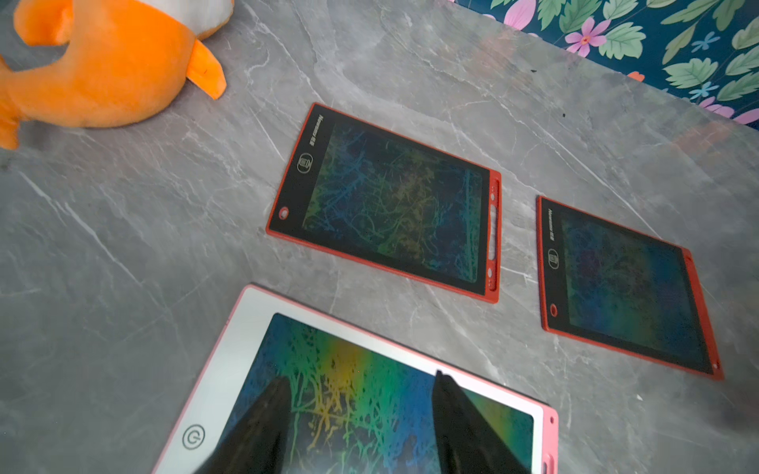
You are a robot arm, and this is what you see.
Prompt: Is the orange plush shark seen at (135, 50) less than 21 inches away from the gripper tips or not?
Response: yep

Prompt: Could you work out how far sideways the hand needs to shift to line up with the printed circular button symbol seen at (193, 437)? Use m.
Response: left: 0.115 meters

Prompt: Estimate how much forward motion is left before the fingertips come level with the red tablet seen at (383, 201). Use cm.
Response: approx. 18.3 centimeters

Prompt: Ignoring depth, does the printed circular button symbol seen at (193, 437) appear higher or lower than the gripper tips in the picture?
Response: lower

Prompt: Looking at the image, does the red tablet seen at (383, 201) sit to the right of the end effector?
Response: yep

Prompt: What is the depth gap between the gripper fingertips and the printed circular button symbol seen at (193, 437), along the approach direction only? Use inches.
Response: approx. 1.4 inches

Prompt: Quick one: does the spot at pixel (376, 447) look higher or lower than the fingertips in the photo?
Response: lower

